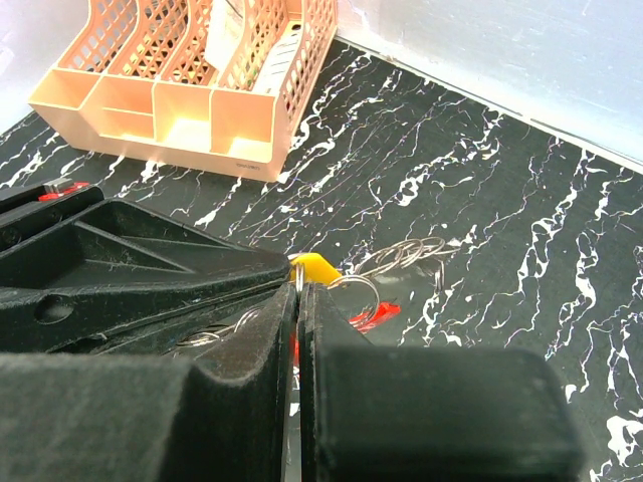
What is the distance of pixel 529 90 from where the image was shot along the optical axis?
51.3cm

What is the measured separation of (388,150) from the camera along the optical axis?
519mm

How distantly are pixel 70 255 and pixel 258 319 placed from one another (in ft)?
0.286

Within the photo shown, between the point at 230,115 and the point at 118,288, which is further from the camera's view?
the point at 230,115

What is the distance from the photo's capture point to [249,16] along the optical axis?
527 millimetres

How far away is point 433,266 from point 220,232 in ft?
0.841

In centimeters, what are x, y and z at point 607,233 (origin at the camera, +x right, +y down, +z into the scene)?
(31.9, -1.3, 43.7)

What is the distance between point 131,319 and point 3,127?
0.683 meters

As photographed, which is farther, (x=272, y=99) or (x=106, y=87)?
(x=106, y=87)

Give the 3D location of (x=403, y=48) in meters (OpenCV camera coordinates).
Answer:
(0.122, -0.294, 0.588)

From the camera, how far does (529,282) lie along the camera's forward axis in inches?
16.56

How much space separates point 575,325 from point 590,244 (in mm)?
99

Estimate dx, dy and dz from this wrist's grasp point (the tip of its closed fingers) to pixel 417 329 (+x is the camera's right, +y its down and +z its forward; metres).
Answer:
(0.107, 0.072, 0.260)

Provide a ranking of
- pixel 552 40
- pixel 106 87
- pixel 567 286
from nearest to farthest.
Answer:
pixel 567 286, pixel 552 40, pixel 106 87

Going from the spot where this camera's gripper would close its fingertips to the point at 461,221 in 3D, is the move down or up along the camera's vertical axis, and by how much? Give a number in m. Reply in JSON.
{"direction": "up", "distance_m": 0.044}

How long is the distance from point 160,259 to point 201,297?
2.3 centimetres

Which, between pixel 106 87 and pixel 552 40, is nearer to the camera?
pixel 552 40

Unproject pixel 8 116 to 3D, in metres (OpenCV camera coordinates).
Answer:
(-0.493, -0.201, 0.614)

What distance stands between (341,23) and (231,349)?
66.2 cm

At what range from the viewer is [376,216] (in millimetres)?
475

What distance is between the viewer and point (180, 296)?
0.443 feet

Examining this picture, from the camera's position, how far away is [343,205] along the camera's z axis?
0.487 m

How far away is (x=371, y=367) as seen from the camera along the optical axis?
35mm

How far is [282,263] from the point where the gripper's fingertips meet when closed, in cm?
1.5

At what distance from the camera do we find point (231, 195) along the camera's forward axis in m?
0.510

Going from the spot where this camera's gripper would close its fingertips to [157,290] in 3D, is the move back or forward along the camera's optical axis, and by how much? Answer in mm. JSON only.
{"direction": "back", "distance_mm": 19}

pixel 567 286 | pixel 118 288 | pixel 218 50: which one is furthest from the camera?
pixel 218 50
